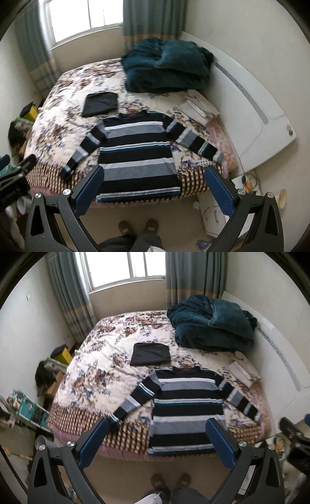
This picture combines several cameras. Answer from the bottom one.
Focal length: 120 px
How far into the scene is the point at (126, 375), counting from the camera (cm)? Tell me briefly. The point at (126, 375) sits 52.1cm from the camera.
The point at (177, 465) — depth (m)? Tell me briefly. In this image, the depth of the point at (177, 465) is roughly 0.810m.
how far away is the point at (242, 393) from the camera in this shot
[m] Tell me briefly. Along the camera's viewing axis, the point at (242, 393) is 0.454m out.
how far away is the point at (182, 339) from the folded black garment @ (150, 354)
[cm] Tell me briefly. distance from the folded black garment @ (150, 354) to the point at (182, 339) is roughly 17.7cm
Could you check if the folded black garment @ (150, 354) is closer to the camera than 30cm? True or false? false
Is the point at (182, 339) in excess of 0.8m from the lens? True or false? false
